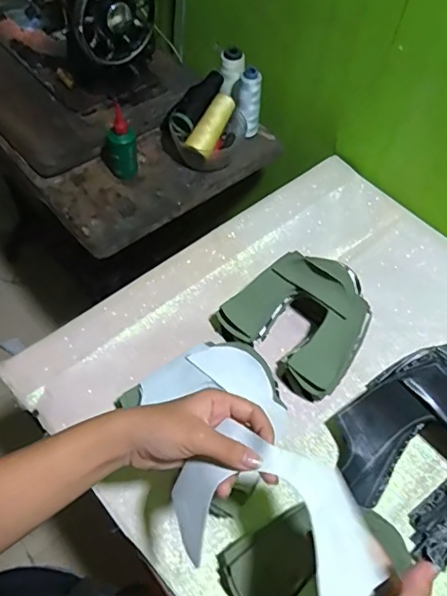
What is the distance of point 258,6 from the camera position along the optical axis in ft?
2.629

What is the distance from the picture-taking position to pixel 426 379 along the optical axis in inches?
21.04

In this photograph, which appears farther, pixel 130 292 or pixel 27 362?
pixel 130 292

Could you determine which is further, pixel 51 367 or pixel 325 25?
pixel 325 25

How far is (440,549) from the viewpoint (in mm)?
499

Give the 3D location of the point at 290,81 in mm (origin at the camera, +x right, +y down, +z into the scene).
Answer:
(112, -362, 829)

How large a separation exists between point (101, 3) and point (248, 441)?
661 mm

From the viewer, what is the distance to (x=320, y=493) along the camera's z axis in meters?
0.371

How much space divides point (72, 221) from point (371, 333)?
0.461 metres

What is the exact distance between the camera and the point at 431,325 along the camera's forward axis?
66.8cm

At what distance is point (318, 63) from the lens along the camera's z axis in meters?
0.759

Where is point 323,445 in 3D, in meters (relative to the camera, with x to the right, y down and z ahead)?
(0.114, 0.168, 0.564)

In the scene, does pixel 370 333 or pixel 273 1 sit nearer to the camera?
pixel 370 333

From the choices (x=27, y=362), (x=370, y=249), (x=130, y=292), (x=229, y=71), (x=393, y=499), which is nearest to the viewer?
(x=393, y=499)

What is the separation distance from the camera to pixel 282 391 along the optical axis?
58.7 centimetres

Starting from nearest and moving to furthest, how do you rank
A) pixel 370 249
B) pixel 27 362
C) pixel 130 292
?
pixel 27 362 < pixel 130 292 < pixel 370 249

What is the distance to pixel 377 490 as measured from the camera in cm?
53.0

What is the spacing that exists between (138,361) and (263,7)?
0.597m

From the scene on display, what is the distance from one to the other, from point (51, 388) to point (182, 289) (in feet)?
0.685

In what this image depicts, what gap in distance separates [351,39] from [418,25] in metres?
0.107

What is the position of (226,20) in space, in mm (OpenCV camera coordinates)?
(5, -479, 853)

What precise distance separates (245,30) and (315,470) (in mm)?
743

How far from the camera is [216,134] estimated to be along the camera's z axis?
2.520 feet
